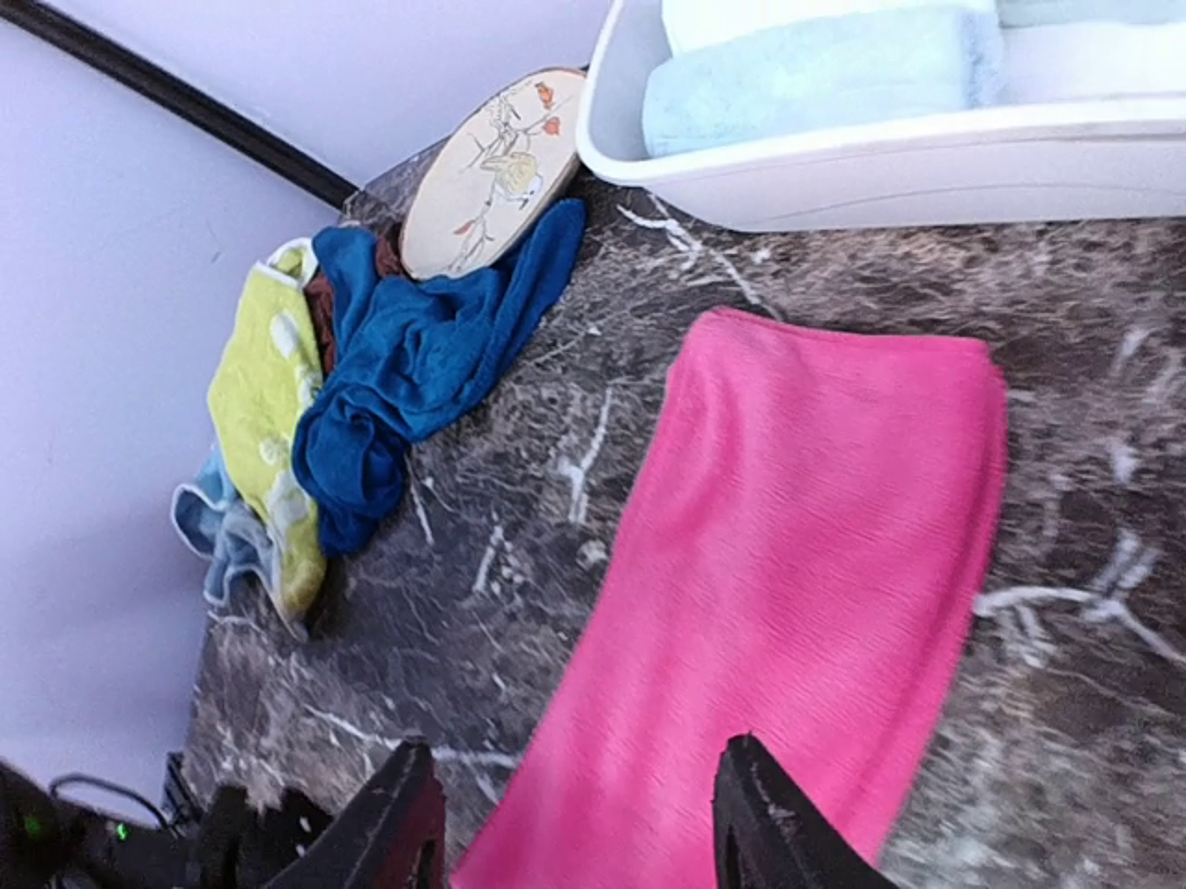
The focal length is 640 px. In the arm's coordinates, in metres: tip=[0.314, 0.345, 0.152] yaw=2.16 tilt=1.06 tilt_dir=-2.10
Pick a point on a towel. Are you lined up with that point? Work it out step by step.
Towel: at (801, 560)
Where the gripper would land if it went straight down: (816, 737)
Error right in the picture ≈ 0.000 m
Error up in the picture ≈ 0.061 m
Picture right, in the arm's axes = (cos(yaw), sin(yaw)) = (cos(2.16), sin(2.16)) = (-0.556, 0.831)
Picture up, in the arm's axes = (-sin(yaw), cos(yaw)) = (-0.831, -0.556)
Move = error right × picture right + error up × picture up = 0.000 × (-0.556, 0.831) + 0.061 × (-0.831, -0.556) = (-0.051, -0.034) m
Target = tip + move = (0.314, 0.345) + (-0.051, -0.034) = (0.263, 0.311) m
Length of the move = √((-0.051)² + (-0.034)²) = 0.061 m
Lined up (within 0.02 m)? 0.061 ≥ 0.02, so no
